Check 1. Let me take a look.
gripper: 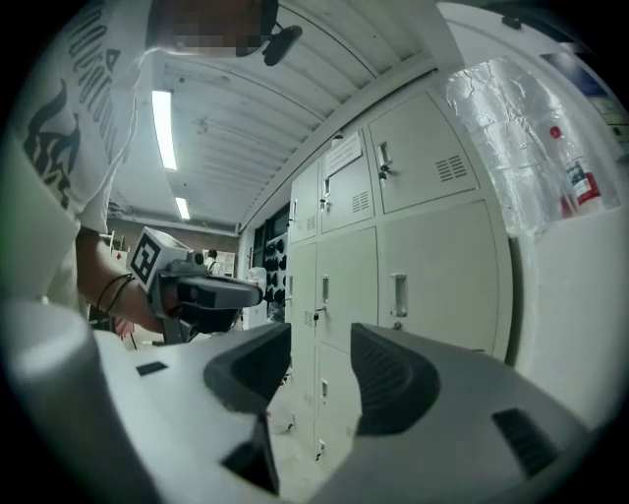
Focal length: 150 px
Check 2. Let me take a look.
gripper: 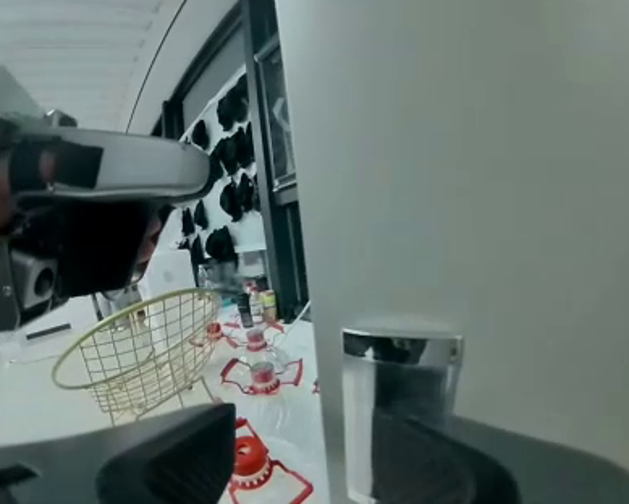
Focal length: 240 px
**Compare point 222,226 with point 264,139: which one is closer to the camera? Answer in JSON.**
{"result": "point 264,139"}

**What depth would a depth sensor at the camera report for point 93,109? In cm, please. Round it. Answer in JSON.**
{"result_cm": 231}

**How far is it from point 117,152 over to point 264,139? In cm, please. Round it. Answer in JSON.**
{"result_cm": 134}

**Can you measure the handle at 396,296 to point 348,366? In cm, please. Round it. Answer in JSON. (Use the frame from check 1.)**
{"result_cm": 30}

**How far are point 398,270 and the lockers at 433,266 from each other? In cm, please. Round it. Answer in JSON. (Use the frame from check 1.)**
{"result_cm": 9}

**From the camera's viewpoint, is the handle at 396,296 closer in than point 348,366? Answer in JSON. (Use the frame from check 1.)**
{"result": true}

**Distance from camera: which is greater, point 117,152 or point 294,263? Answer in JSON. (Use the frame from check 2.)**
{"result": "point 294,263"}

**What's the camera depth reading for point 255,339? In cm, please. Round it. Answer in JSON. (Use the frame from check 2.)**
{"result_cm": 78}

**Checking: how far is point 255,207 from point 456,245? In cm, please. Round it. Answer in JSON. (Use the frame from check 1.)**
{"result_cm": 375}

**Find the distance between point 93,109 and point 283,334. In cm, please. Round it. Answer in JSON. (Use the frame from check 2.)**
{"result_cm": 384}

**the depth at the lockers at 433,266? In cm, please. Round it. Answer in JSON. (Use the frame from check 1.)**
{"result_cm": 29}

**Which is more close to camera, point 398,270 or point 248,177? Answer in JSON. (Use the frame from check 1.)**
{"result": "point 398,270"}

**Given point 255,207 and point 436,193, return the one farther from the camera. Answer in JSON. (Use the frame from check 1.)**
{"result": "point 255,207"}

